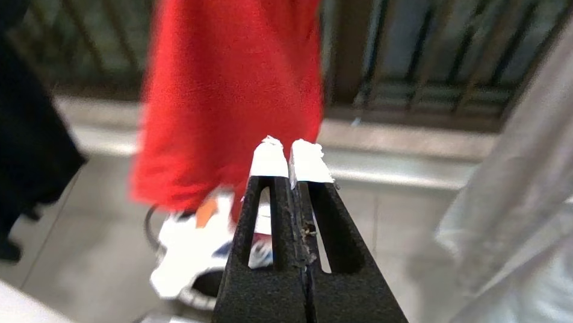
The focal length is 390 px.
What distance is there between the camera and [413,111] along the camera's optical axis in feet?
4.03

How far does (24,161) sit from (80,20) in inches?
23.19

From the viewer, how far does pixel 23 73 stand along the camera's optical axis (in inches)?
29.35

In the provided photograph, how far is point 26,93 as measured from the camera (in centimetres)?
75.9

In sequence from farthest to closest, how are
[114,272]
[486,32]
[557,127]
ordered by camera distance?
[114,272] > [486,32] > [557,127]

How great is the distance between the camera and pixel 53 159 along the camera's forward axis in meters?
0.83

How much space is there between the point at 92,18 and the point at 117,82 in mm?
267

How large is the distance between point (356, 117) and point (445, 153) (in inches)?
11.29

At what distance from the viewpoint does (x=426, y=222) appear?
50.26 inches

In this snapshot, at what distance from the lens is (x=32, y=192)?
2.763 feet

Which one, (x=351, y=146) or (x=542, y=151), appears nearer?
(x=542, y=151)

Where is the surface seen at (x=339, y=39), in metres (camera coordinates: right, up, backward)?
(0.130, 0.314, -1.028)

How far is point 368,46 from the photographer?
107.3 cm

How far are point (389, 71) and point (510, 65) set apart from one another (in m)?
0.30

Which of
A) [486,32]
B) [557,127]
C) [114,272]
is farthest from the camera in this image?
[114,272]

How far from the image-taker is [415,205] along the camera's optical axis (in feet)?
4.31

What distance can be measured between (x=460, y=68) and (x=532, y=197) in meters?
0.57

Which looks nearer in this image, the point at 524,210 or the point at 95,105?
the point at 524,210

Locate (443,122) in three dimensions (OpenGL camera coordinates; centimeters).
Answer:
(47.1, 11.8, -123.7)

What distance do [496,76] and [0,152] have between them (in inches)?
47.93

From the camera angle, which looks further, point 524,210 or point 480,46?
point 480,46

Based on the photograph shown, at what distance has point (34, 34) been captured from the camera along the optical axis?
1.25m

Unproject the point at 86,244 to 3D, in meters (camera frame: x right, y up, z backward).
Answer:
(-0.767, -0.319, -1.427)
